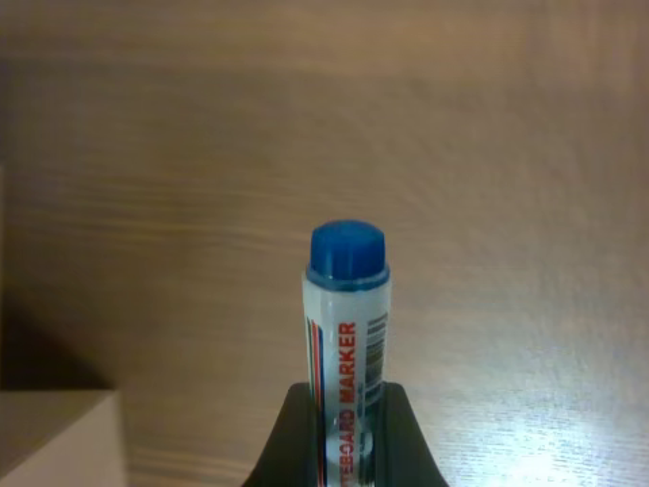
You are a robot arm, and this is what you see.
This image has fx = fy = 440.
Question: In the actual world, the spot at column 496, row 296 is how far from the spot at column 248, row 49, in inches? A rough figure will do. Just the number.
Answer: 8

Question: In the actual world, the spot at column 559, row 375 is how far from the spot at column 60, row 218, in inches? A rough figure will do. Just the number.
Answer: 12

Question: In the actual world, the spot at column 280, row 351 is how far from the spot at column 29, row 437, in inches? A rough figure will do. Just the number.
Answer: 5

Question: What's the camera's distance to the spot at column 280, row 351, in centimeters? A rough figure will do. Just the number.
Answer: 27

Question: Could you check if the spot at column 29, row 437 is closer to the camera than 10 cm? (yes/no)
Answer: no

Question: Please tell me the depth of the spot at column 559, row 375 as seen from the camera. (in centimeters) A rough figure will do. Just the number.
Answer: 25

